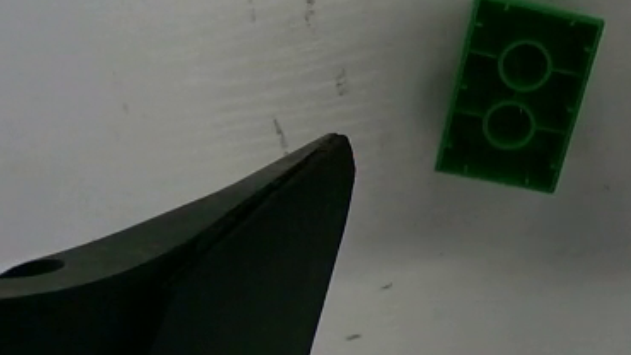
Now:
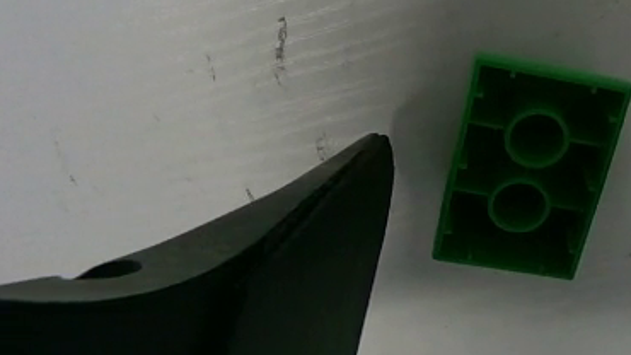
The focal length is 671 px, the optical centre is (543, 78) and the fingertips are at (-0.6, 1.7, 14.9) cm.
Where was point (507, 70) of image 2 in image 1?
[502, 3]
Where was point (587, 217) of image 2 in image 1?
[565, 138]
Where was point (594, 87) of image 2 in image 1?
[572, 21]
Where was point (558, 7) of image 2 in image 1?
out of view
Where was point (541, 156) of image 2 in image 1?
[528, 81]
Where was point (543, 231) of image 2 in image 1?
[528, 149]
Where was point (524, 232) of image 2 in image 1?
[512, 149]
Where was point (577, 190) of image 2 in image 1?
[557, 115]
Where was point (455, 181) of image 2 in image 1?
[456, 101]
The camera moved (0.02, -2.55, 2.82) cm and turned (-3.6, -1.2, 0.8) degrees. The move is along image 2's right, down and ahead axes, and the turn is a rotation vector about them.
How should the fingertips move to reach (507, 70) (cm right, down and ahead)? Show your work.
Same point in image 1: (502, 3)
Lens distortion: small
Corrected for the turn = (502, 3) rotated by (3.6, 1.2, -0.8) degrees = (514, -39)
Parallax in y = -39 - 70 = -109 px
Pixels from centre = -39 - 78 = -117 px
Depth = (focal length * move down - pixels from centre * move ahead) / parallax = (671 * (-2.55) - (-117) * 2.82) / (-109) = (-1711.05 - (-329.94)) / (-109) = -1381.11 / (-109) = 12.7 cm
Right of the camera = (x - centre x) * depth / focal length = (507 - 543) * 12.7 / 671 = -0.7 cm
Down from the camera = (y - centre y) * depth / focal length = (70 - 78) * 12.7 / 671 = -0.2 cm
From the fingertips = (right, down, depth) - fingertips = (-0.7, -0.2, 12.7) - (-0.6, 1.7, 14.9) = (-0.1, -1.9, -2.2) cm
Is that point where the fingertips would close? no
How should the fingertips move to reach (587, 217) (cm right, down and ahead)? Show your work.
Same point in image 1: (565, 138)
Lens distortion: small
Corrected for the turn = (565, 138) rotated by (3.6, 1.2, -0.8) degrees = (580, 95)
Parallax in y = 95 - 217 = -122 px
Pixels from centre = 95 - 78 = 17 px
Depth = (focal length * move down - pixels from centre * move ahead) / parallax = (671 * (-2.55) - 17 * 2.82) / (-122) = (-1711.05 - 47.94) / (-122) = -1758.99 / (-122) = 14.4 cm
Right of the camera = (x - centre x) * depth / focal length = (587 - 543) * 14.4 / 671 = 0.9 cm
Down from the camera = (y - centre y) * depth / focal length = (217 - 78) * 14.4 / 671 = 3.0 cm
From the fingertips = (right, down, depth) - fingertips = (0.9, 3.0, 14.4) - (-0.6, 1.7, 14.9) = (1.5, 1.3, -0.5) cm
Is that point where the fingertips would close? yes
